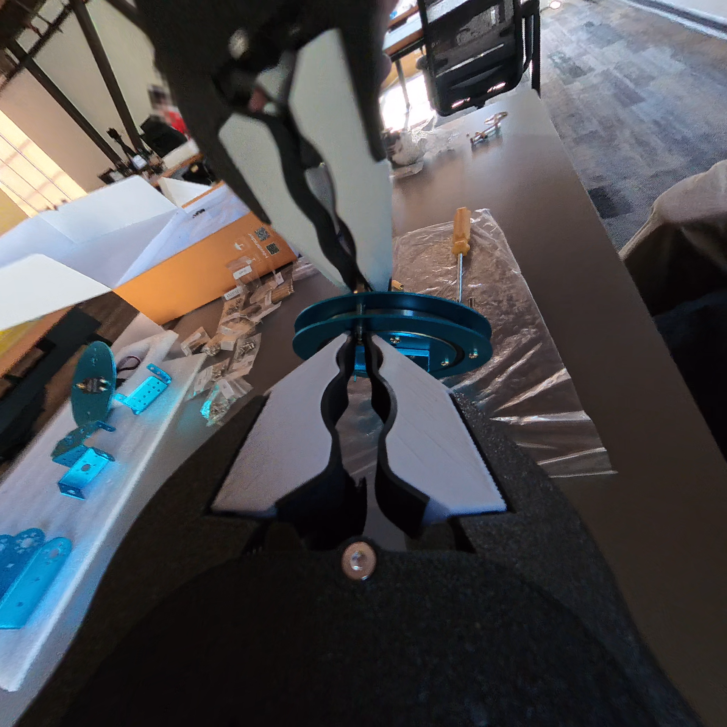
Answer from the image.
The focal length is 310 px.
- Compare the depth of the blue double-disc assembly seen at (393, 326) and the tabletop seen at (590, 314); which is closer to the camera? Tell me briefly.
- The blue double-disc assembly is nearer.
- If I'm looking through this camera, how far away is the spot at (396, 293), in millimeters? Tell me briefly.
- About 141 mm from the camera.
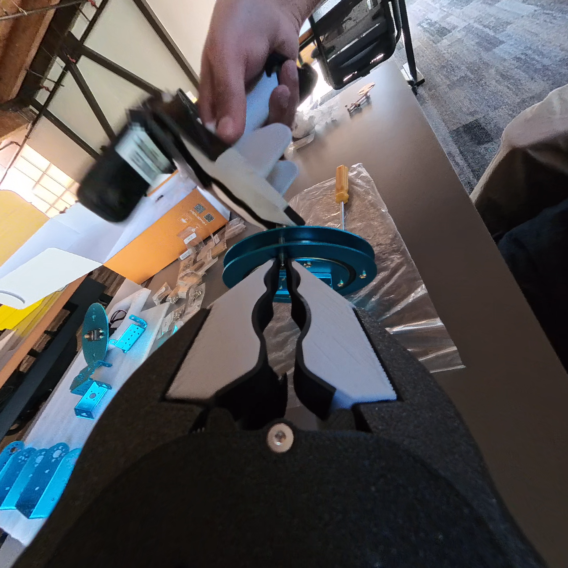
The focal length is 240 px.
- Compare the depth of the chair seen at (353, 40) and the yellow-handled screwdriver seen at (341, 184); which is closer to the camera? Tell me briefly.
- The yellow-handled screwdriver is nearer.
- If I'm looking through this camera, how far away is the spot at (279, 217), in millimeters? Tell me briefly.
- About 149 mm from the camera.
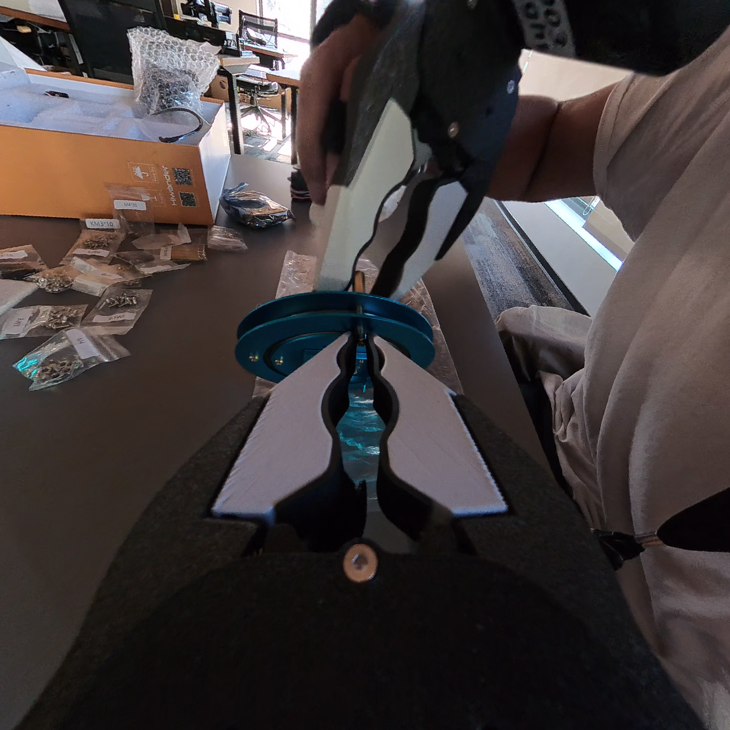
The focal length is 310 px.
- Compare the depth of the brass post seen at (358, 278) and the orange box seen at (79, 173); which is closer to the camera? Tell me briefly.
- The brass post is nearer.
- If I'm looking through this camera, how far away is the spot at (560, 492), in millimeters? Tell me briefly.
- About 67 mm from the camera.
